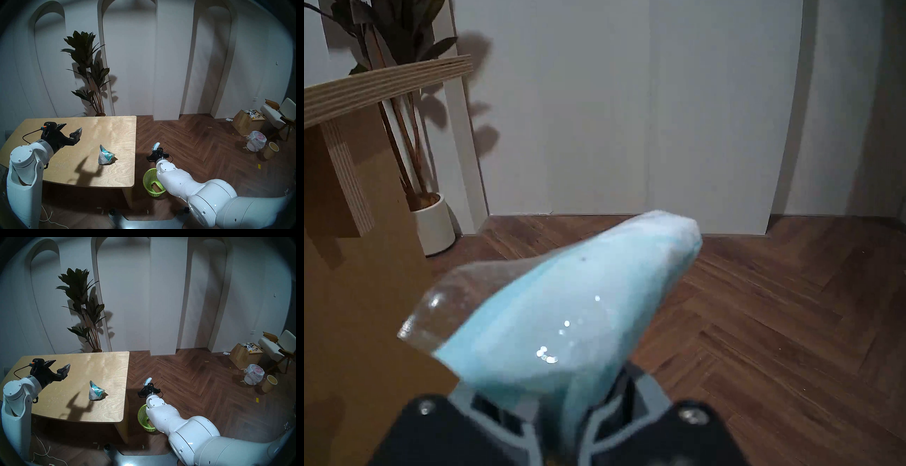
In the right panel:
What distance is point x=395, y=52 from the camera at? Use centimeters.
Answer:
106 cm.
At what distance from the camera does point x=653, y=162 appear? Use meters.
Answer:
1.36 m.
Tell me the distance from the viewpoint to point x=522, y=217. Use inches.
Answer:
66 in.
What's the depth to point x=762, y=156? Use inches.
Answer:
52 in.
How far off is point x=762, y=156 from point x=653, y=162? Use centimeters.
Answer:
41 cm.
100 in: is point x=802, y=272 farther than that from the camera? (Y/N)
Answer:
N.
